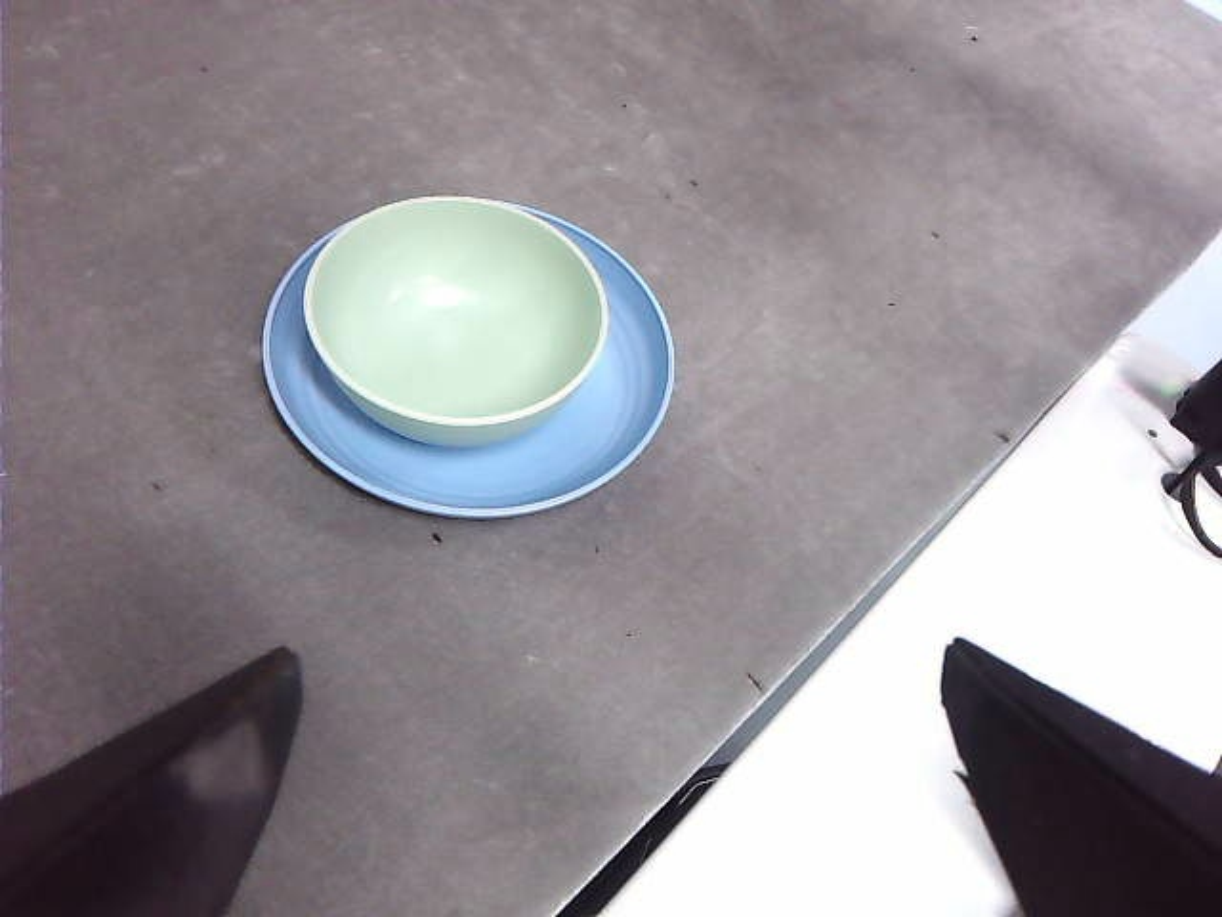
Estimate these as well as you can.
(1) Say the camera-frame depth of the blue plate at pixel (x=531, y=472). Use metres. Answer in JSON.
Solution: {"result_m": 0.421}
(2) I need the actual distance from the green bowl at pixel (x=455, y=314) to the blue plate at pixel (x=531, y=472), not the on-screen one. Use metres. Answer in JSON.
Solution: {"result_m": 0.106}
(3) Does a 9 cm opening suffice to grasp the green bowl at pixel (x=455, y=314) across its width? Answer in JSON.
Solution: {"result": false}
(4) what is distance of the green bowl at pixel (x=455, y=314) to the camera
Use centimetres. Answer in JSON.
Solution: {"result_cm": 46.5}
